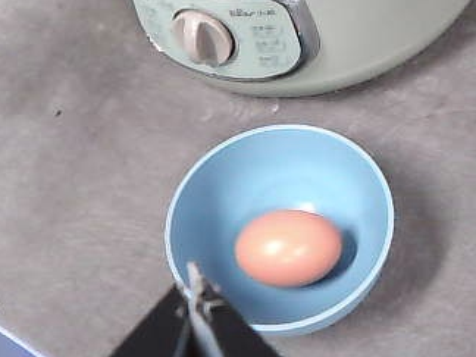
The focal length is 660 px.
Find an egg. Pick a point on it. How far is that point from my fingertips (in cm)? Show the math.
Where the fingertips would meet: pixel (193, 298), depth ≈ 13.4 cm
Egg: pixel (288, 247), depth ≈ 34.7 cm
Forward = object depth − fingertip depth = 34.7 − 13.4 = 21.3 cm
Right of the fingertips ≈ 5.0 cm
Down from the fingertips ≈ 1.4 cm
Straight-line distance = √(forward² + right² + down²) = √(21.3² + 5.0² + 1.4²) = 21.9 cm
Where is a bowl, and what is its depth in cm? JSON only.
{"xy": [294, 166], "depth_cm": 39.0}
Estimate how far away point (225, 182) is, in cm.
39.3
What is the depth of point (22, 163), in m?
0.498
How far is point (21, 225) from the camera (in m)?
0.467
